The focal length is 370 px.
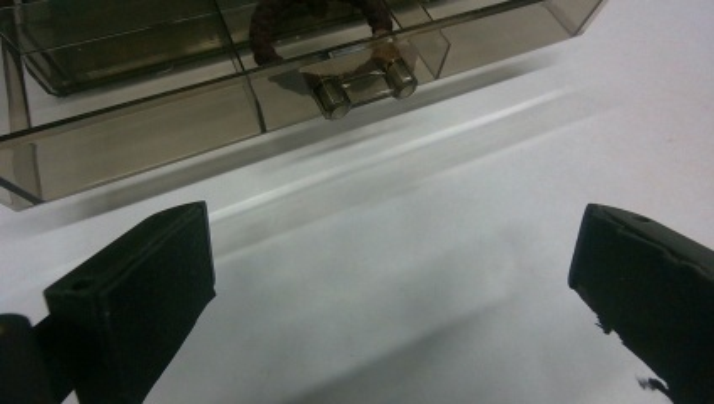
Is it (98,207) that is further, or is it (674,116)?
(674,116)

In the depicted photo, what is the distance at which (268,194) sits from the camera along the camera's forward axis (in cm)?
14.5

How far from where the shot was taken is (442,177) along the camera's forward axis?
152mm

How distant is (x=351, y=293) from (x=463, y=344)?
40mm

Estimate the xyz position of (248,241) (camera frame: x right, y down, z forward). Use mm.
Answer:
(-39, 15, 134)

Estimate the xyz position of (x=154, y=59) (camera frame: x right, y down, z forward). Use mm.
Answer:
(-96, -68, 172)

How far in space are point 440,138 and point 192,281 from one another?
0.392 feet

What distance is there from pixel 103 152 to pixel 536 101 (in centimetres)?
18.0

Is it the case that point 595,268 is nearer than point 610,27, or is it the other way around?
point 595,268

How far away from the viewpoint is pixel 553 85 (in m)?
0.184

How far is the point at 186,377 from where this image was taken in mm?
111

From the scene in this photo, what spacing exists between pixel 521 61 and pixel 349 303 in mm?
157

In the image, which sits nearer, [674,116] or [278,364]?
[278,364]

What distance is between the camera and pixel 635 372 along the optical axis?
0.381 feet

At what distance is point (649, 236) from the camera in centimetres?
7.0

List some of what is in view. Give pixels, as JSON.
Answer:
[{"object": "dark ring", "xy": [278, 21]}]

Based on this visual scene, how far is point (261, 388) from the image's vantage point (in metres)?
0.110

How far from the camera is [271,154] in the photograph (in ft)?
0.508
